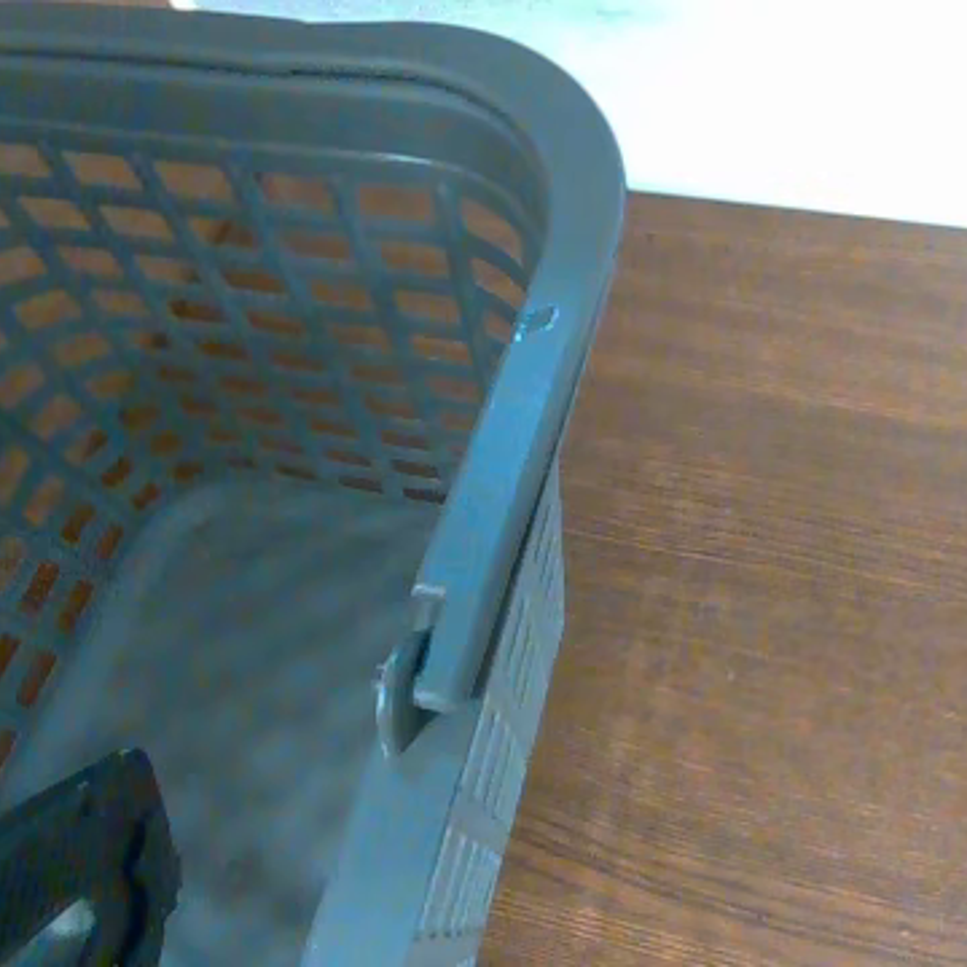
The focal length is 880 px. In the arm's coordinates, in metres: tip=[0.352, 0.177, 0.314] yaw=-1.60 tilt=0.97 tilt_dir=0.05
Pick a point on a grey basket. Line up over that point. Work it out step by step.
Grey basket: at (175, 259)
Going straight down, the gripper lands at: (676, 930)
Offset right in the picture ≈ -0.178 m
Offset up in the picture ≈ 0.220 m
Picture right, in the arm's axes = (cos(yaw), sin(yaw)) = (cos(-1.60), sin(-1.60)) = (-0.029, -1.000)
Picture up, in the arm's axes = (-sin(yaw), cos(yaw)) = (1.000, -0.029)
Move = offset right × picture right + offset up × picture up = -0.178 × (-0.029, -1.000) + 0.220 × (1.000, -0.029) = (0.225, 0.172) m
New position = tip + move = (0.352, 0.177) + (0.225, 0.172) = (0.577, 0.349) m
Length of the move = √(0.225² + 0.172²) = 0.283 m
Lined up to begin with (within 0.02 m)? 0.283 ≥ 0.02, so no
